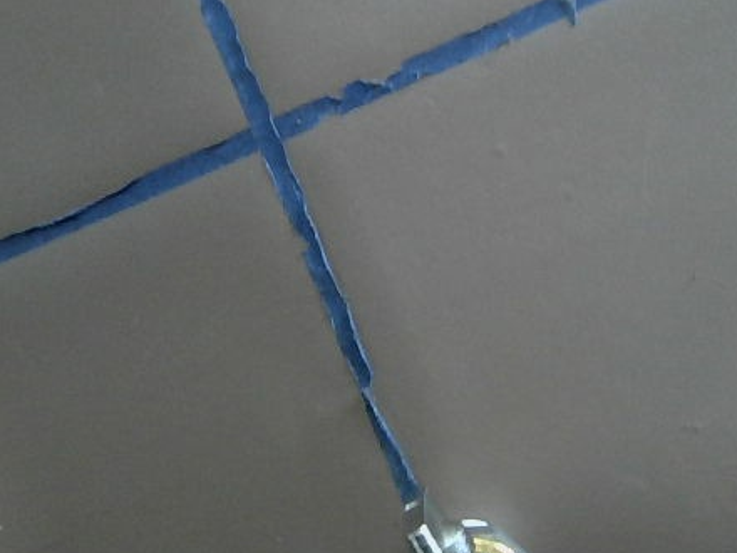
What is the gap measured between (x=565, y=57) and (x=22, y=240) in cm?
22.4

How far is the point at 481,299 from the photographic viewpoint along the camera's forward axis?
0.968ft

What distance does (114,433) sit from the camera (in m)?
0.31

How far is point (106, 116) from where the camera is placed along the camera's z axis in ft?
1.01

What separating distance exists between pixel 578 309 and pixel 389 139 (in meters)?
0.10

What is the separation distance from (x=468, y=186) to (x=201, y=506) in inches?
6.34

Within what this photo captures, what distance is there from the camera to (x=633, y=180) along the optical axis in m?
0.29

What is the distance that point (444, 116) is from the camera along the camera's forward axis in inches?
11.67

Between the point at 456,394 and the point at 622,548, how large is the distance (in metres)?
0.09

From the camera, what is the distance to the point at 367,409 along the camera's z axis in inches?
11.77

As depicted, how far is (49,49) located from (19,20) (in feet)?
0.06

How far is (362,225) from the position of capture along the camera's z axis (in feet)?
0.98

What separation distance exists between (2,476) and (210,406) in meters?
0.09

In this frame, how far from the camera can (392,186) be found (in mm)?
298

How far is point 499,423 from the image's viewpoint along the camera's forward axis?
0.29m

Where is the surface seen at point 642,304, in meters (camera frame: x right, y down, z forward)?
(0.104, 0.010, 0.289)

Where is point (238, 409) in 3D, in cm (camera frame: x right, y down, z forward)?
(-5.0, 5.2, 30.4)

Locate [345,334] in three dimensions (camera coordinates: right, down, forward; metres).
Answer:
(-0.009, 0.022, 0.300)
